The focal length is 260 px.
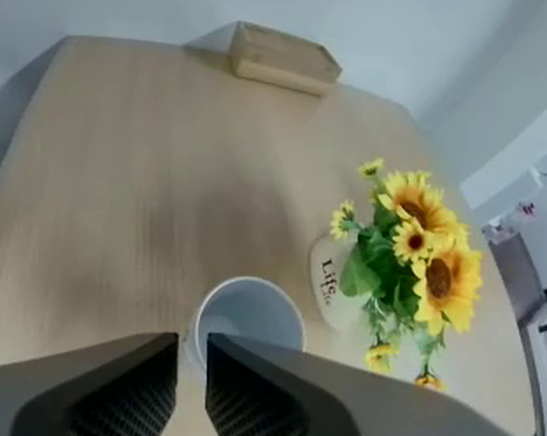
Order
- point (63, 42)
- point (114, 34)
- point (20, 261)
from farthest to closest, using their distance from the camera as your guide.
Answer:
point (114, 34) → point (63, 42) → point (20, 261)

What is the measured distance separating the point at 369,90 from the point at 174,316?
80.4 cm

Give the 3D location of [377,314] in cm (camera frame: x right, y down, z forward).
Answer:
(10.0, 8.9, 24.8)

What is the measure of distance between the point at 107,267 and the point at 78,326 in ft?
0.217

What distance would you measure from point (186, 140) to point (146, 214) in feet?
0.460

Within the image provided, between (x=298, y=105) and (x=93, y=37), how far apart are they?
46.8 centimetres

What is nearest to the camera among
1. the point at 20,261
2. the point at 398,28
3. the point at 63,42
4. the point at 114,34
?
the point at 20,261

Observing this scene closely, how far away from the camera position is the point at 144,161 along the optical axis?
30.9 centimetres

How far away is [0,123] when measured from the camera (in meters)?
0.445

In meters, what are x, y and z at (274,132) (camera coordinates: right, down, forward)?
(0.005, -0.149, 0.457)

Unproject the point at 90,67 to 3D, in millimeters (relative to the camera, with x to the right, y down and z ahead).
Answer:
(-312, -278, 355)

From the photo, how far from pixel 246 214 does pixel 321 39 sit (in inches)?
20.62

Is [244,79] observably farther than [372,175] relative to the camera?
Yes

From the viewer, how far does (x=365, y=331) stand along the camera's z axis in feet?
1.099

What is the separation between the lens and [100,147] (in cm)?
28.8

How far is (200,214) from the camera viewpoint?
1.013 feet

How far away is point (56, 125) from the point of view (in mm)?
272

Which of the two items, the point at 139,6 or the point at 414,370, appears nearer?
the point at 414,370

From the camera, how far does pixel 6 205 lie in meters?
0.193

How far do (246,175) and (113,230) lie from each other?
198mm

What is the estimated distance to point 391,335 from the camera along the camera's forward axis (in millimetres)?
237

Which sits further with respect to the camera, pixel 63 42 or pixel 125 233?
pixel 63 42

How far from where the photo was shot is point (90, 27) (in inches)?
15.22
